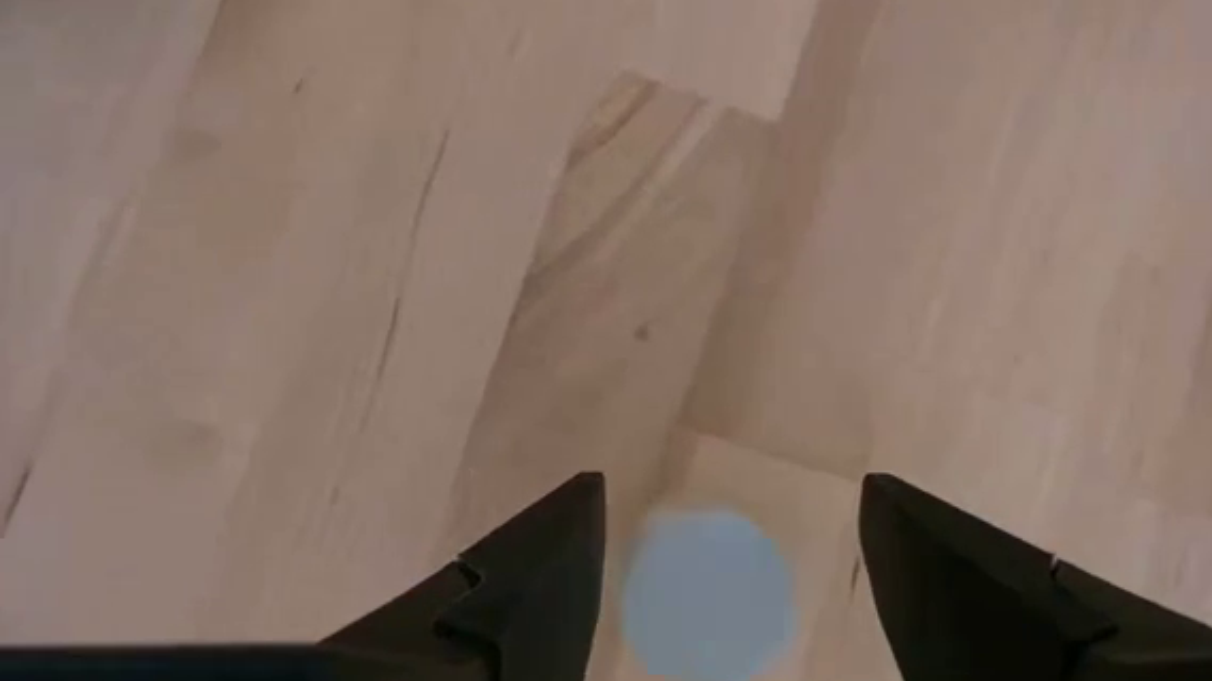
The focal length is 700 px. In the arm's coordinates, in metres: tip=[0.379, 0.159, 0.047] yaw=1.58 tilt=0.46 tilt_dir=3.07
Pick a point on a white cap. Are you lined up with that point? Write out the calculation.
White cap: pixel (710, 596)
Going straight down, the gripper lands at: (716, 482)
Gap right in the picture ≈ -0.001 m
Gap up in the picture ≈ -0.024 m
Picture right, in the arm's axes = (cos(yaw), sin(yaw)) = (cos(1.58), sin(1.58)) = (-0.009, 1.000)
Picture up, in the arm's axes = (-sin(yaw), cos(yaw)) = (-1.000, -0.009)
Move = gap right × picture right + gap up × picture up = -0.001 × (-0.009, 1.000) + (-0.024) × (-1.000, -0.009) = (0.024, -0.001) m
New position = tip + move = (0.379, 0.159) + (0.024, -0.001) = (0.403, 0.158) m
Distance to move = √(0.024² + (-0.001)²) = 0.024 m
Lined up (within 0.02 m)? 0.024 ≥ 0.02, so no
